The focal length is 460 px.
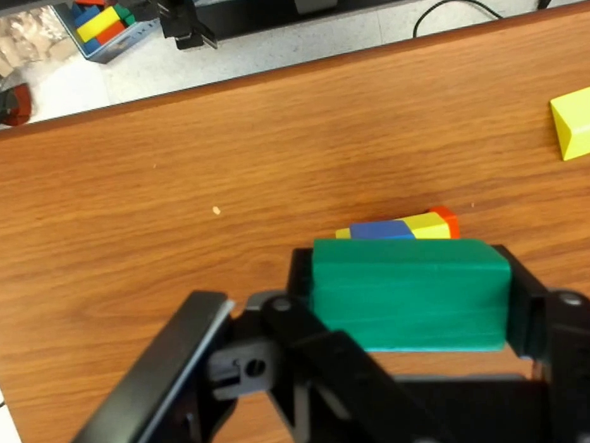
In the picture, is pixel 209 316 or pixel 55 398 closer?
pixel 209 316

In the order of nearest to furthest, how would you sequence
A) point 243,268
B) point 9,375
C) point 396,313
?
point 396,313, point 243,268, point 9,375

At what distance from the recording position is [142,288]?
33.0 cm

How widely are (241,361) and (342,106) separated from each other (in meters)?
0.207

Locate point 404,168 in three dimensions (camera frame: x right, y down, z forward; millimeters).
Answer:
(71, -34, 295)

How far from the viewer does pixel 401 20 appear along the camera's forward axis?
3.331 feet

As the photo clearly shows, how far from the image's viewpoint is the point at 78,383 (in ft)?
1.156

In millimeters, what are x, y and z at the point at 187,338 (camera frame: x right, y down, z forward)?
(-24, 26, 106)

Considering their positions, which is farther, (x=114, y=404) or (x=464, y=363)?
(x=464, y=363)

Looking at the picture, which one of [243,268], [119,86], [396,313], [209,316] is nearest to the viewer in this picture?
[209,316]

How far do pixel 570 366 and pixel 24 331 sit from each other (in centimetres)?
35.9

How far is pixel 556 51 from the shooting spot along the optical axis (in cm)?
27.0

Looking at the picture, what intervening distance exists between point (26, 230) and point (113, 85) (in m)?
0.896

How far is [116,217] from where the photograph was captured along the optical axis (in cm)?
31.8

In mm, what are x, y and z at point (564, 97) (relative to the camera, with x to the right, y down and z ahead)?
(165, -76, 275)

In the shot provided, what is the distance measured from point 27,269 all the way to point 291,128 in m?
0.207

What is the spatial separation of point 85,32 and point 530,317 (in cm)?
114.6

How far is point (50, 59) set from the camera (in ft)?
3.658

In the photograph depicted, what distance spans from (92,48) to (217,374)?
43.91 inches

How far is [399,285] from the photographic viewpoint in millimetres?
144

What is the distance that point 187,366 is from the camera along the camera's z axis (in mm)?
96

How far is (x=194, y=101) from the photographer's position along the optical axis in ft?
0.965
